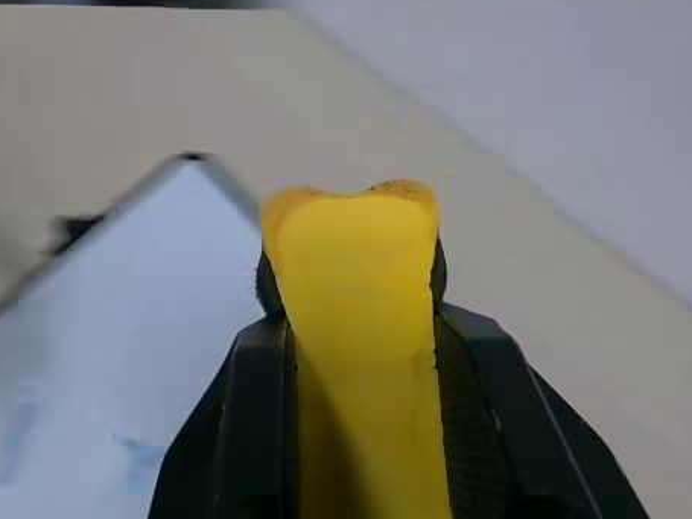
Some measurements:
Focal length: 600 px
> At which pixel can you see a yellow eraser, and how far away, in centimeters? Write unknown for anything that's not in the picture.
(364,398), 9 centimetres
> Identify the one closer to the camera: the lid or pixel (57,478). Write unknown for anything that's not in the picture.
unknown
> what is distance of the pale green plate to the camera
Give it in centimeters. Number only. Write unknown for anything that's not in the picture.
unknown
